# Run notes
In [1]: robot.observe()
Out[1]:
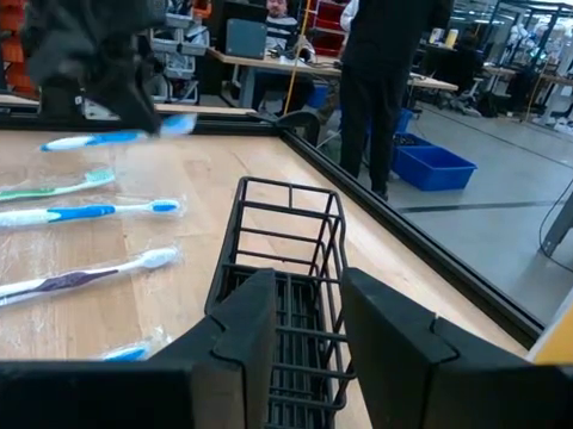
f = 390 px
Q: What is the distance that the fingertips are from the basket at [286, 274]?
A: approx. 0.227 m
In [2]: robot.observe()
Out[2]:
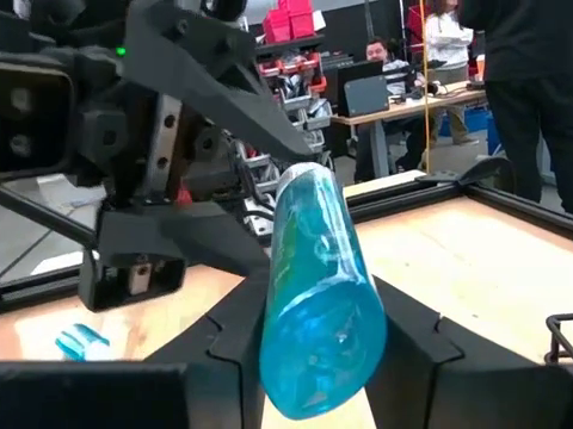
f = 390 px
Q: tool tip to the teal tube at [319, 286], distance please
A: approx. 0.038 m
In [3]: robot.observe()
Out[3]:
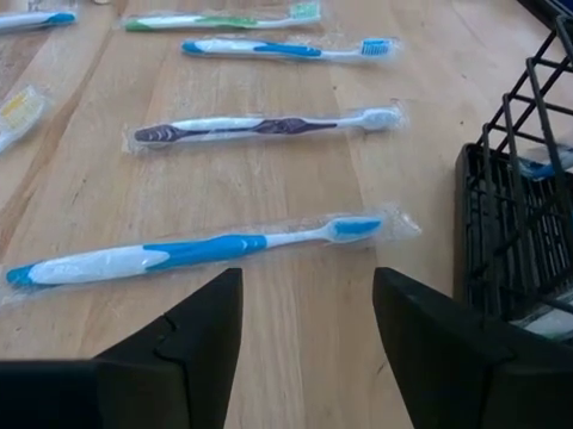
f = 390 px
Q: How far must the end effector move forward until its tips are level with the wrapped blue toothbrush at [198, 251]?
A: approx. 0.079 m
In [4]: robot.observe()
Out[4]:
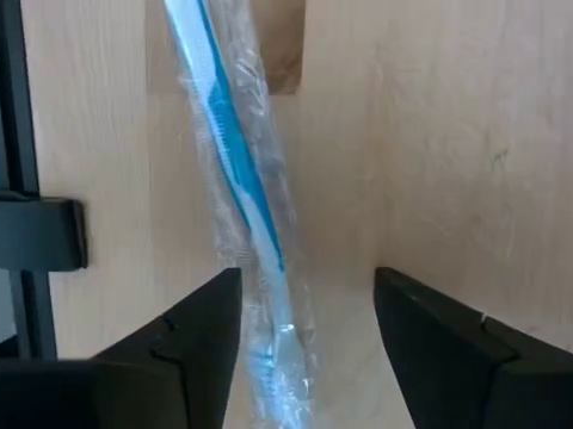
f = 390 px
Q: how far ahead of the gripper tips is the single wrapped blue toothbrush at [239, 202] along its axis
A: approx. 0.013 m
